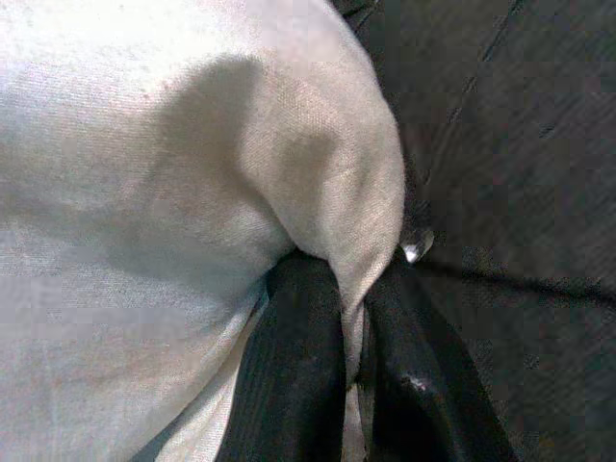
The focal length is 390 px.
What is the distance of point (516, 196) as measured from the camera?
13.7cm

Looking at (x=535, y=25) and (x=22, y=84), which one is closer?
(x=22, y=84)

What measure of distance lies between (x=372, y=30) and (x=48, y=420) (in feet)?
0.908

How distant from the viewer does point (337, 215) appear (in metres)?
0.070

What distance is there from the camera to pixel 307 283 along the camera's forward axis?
0.069 metres

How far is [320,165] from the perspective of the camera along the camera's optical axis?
0.218 feet

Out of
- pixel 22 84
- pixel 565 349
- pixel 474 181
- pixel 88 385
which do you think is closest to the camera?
pixel 22 84

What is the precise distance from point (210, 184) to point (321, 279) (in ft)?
0.083

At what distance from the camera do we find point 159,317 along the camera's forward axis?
0.079 meters

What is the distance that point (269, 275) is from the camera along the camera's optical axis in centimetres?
7.7

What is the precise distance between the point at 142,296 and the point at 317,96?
0.164 ft

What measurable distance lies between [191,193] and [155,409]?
5.2cm

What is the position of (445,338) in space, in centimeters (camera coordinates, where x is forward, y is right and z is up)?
(6.2, 2.2, -1.8)

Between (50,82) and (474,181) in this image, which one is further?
(474,181)

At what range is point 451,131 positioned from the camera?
0.174 metres

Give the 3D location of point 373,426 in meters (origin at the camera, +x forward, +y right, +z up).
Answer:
(0.065, 0.011, -0.033)

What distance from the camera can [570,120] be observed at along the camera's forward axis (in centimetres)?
13.1

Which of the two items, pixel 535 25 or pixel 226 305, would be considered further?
pixel 535 25

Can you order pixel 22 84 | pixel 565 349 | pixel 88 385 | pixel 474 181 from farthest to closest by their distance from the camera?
pixel 474 181, pixel 565 349, pixel 88 385, pixel 22 84

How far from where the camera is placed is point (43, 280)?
0.069m

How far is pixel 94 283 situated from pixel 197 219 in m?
0.024

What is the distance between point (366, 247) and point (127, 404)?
61 mm

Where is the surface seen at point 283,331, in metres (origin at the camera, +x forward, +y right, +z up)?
(0.063, -0.004, -0.017)
